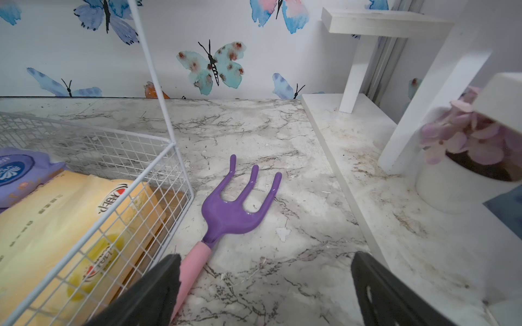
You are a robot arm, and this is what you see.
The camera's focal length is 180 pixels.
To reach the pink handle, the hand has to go left.
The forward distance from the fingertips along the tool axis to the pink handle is 0.041 m.
